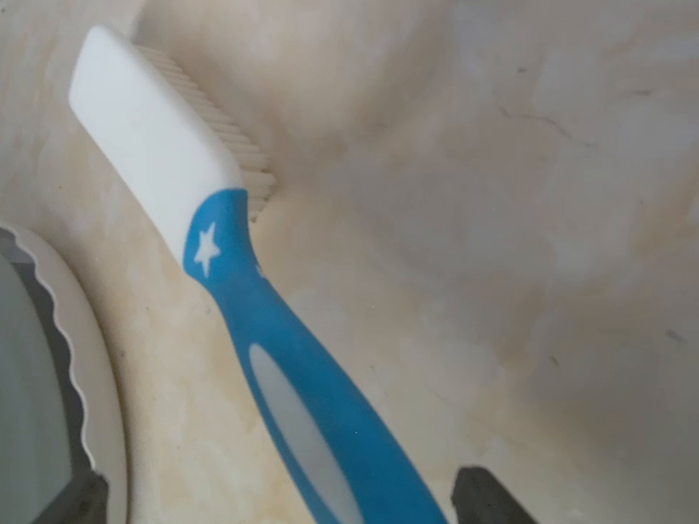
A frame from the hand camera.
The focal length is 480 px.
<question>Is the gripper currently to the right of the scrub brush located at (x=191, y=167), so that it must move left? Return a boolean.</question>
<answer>true</answer>
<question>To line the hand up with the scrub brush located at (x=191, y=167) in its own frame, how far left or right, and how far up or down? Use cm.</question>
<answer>left 2 cm and up 4 cm</answer>
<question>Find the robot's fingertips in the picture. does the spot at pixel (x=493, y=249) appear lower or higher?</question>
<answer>higher</answer>
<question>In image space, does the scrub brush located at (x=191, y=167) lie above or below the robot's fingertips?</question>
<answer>above</answer>
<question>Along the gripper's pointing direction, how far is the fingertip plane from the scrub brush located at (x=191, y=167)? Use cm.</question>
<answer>6 cm</answer>
